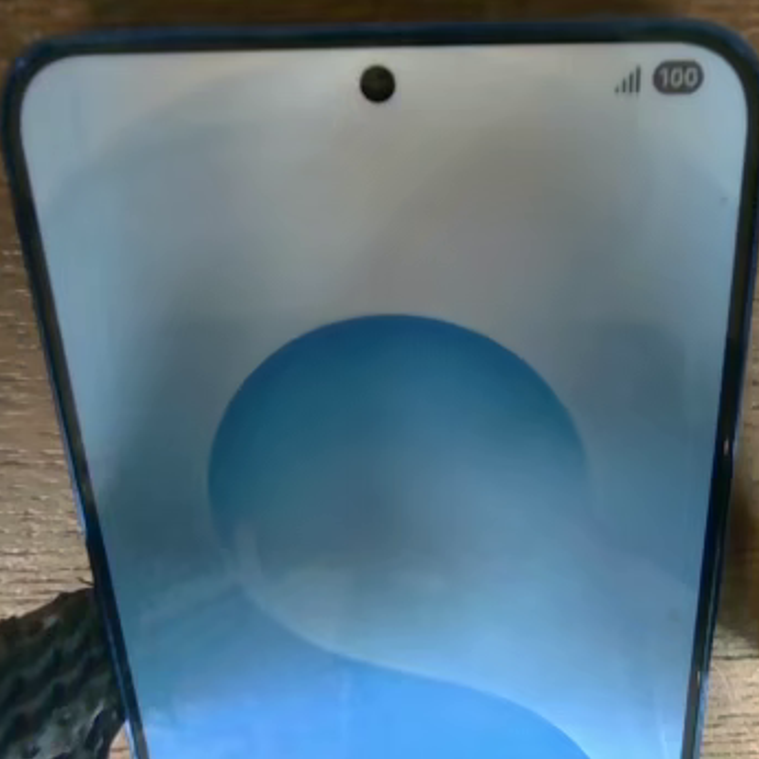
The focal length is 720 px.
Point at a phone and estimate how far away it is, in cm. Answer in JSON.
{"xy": [391, 235], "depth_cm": 7.3}
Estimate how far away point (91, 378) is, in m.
0.078
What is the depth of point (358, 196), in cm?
7.1
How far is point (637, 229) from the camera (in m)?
0.073
